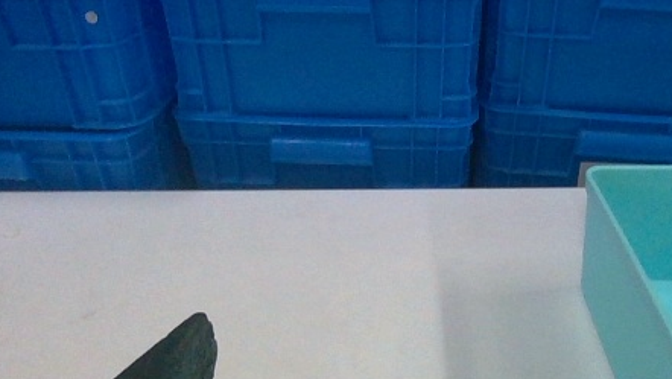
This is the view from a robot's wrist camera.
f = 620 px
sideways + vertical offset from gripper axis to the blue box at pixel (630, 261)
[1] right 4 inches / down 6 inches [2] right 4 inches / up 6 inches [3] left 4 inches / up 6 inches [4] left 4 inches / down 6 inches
1

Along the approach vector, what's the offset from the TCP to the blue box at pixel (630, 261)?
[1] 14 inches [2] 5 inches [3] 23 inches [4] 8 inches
4

